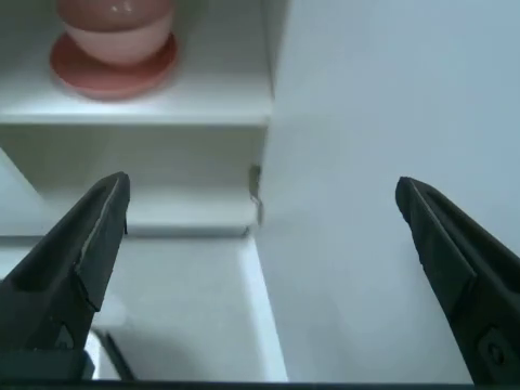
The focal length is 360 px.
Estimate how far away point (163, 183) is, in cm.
73.4
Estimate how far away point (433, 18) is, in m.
0.17
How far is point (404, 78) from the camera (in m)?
0.20
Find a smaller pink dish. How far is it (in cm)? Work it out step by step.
Location: (104, 81)
Endpoints: (51, 66), (173, 68)
Size in the image = √((173 - 51)² + (68 - 66)²) = 122 px
Real size ≈ 16.2 cm
Distance = focal length × real size / size in the image = 360 × 16.2 / 122 = 47.8 cm
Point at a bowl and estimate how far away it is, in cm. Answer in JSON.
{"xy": [106, 23], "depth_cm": 51.1}
